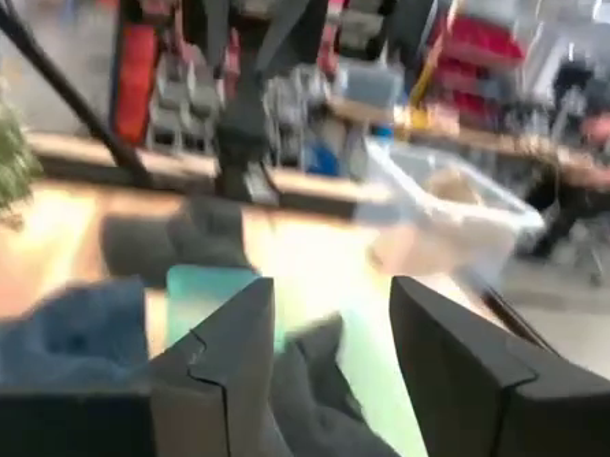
Along the approach direction, how far is the dark grey cap at 312,379 past the fingertips? No need to be exact.
8 inches.
Vertical offset of the dark grey cap at 312,379 w.r.t. gripper axis, end-effector frame. No need to be exact.
Down 8 inches.
